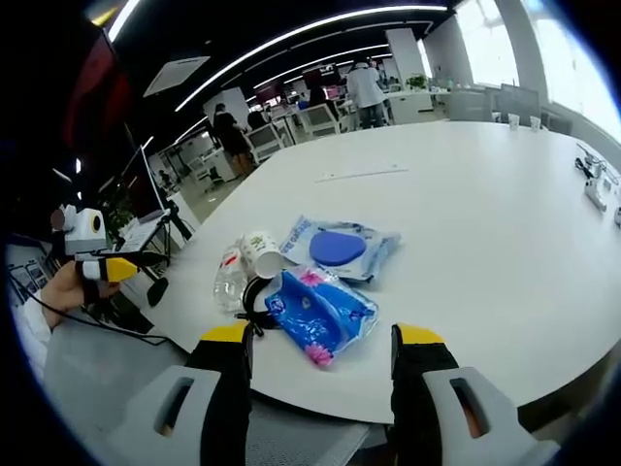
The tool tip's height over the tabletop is 5.2 in.
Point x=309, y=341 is 0.8 in above the tabletop.
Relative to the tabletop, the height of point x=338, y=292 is 0.9 in.
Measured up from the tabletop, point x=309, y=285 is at 2.0 in.
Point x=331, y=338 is 0.6 in above the tabletop.
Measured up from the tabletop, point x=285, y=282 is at 2.1 in.
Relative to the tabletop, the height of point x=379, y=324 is 0.0 in.
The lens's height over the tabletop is 10.0 in.
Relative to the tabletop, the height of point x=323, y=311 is 1.3 in.
